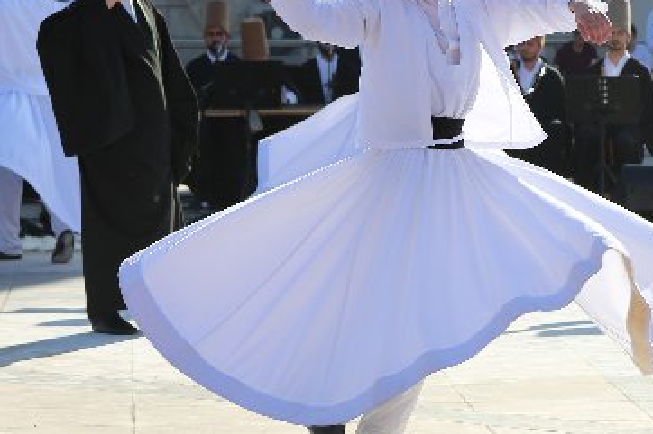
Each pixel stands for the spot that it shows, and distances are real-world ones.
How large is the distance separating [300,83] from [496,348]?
351 inches

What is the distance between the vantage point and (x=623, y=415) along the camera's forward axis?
32.2 ft

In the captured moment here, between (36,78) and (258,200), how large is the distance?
748 centimetres

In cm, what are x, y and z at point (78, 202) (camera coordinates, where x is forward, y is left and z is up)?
(1539, 141, 8)

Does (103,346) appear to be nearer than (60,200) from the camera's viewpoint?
Yes

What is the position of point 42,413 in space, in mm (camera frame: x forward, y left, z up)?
(9903, 1033, -714)

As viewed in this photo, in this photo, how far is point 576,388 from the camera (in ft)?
34.5

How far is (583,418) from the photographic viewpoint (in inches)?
383

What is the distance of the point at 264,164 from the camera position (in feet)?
46.7

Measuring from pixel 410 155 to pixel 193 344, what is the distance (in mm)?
894

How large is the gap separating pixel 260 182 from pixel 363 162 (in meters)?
5.75

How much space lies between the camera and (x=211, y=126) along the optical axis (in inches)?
758

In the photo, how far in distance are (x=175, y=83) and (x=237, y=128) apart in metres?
6.85

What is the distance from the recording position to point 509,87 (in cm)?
882

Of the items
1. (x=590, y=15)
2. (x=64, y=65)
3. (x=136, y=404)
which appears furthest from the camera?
(x=64, y=65)

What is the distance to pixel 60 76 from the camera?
40.1 feet

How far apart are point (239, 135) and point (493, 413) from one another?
31.2 feet

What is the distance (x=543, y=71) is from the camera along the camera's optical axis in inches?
738

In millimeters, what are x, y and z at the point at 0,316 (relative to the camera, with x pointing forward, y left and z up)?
(13032, 1558, -474)

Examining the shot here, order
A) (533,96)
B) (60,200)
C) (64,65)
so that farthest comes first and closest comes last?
1. (533,96)
2. (60,200)
3. (64,65)

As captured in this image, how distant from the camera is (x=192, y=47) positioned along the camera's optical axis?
28075 millimetres

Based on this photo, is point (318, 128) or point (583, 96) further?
point (583, 96)

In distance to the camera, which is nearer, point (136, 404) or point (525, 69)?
point (136, 404)
